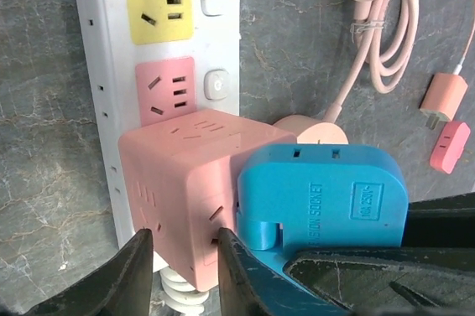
Q: Spin the picture a full turn in its own plane. Which side of the pink adapter near (185,153) is the plug near (442,97) on then, right or left?
A: Right.
Q: Sorting the pink adapter near (185,153) and the plug near (442,97) by pixel x in ascending order, which comes first, the plug near (442,97) or the pink adapter near (185,153)?
A: The pink adapter.
Q: With equal real widths, which would appear wider in the image: the plug near (442,97) or the pink adapter near (185,153)?
A: The pink adapter.
Q: If this image were a map with north pointing up, which of the plug near (442,97) or the pink adapter near (185,153) would lie further north?
A: The plug.
